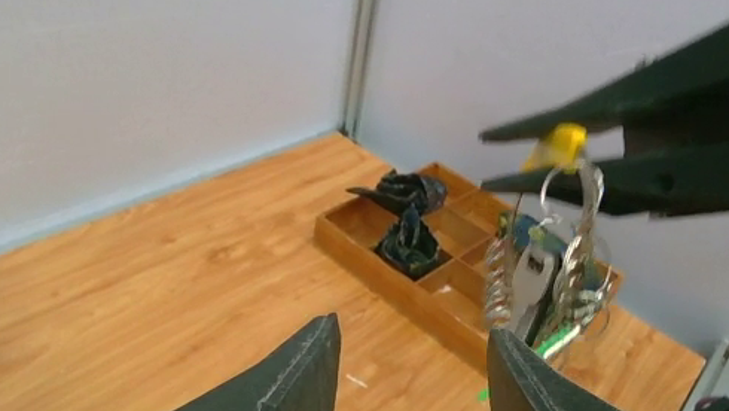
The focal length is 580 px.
> Is it more than 33 centimetres in a straight line from the gripper's fingertips to the yellow tag? (yes/no)
no
> Which horizontal direction should the small silver key be moved so that it is in the centre of the image, not off to one side?
left
> The small silver key doesn't move. Which direction in the frame, up or down, does the yellow tag have to travel to reach it?
down
> Would advancing the gripper 13 centimetres along its pointing direction leave the fingertips short of the point level with the small silver key? (yes/no)
no
